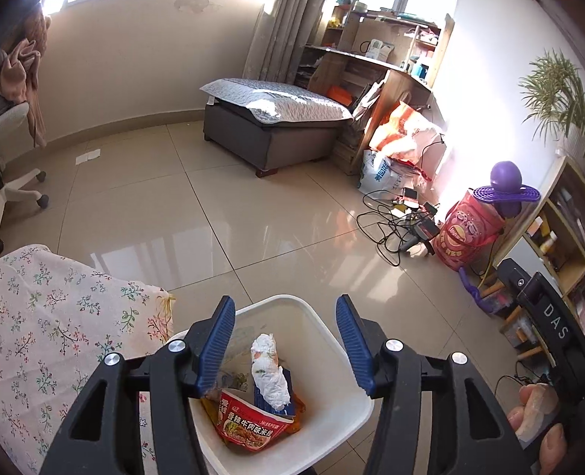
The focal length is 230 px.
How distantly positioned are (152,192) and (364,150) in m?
1.08

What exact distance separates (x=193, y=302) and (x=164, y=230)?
0.948 ft

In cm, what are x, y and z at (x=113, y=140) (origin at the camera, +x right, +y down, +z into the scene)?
(-112.2, -62.7, 104.4)

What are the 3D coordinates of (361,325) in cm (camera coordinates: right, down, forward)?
(2.9, 3.6, 8.8)

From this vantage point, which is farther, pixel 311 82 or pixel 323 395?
pixel 311 82

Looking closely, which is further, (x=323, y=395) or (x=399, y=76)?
(x=399, y=76)

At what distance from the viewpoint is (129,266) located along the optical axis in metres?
0.55

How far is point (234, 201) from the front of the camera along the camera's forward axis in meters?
0.87

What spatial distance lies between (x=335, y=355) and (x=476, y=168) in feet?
3.96

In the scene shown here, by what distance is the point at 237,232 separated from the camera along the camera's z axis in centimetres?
75.9

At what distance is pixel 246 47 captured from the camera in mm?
1225

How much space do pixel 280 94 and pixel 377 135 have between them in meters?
0.56

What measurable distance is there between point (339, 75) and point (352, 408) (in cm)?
183.0

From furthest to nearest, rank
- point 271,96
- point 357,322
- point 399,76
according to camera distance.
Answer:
point 399,76 → point 271,96 → point 357,322

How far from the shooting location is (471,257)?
2.816ft

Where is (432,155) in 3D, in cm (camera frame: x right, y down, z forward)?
(76.8, -45.5, 104.7)

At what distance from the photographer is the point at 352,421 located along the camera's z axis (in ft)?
0.75

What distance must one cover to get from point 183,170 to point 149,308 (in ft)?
2.74

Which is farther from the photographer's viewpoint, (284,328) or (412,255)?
(412,255)

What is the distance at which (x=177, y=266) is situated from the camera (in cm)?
60.8

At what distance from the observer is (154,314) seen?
281 mm

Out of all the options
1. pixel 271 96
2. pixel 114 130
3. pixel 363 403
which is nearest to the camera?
pixel 363 403

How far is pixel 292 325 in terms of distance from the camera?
342mm
